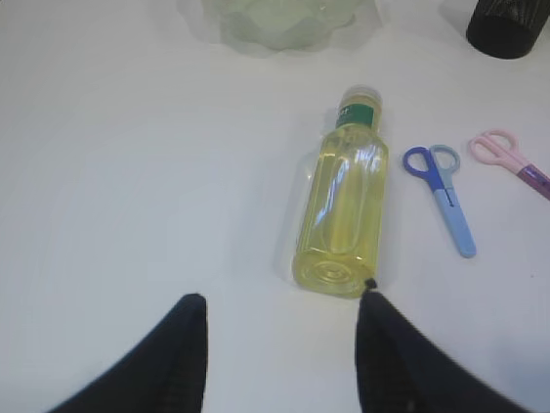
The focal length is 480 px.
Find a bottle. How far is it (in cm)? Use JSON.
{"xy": [334, 261], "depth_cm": 34.7}
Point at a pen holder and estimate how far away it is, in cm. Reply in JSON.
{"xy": [512, 12], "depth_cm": 53.3}
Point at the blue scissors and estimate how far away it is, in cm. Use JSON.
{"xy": [439, 176], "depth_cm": 45.0}
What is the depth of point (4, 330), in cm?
35.9
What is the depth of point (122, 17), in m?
0.605
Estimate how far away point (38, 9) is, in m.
0.610
